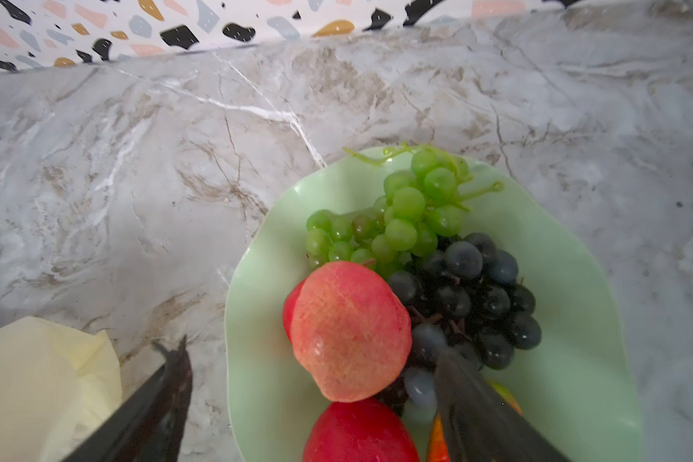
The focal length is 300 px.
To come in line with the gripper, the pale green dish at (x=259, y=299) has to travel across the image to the right.
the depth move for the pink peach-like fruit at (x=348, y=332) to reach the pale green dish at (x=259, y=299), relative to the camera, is farther
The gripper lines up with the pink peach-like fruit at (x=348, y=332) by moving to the right.
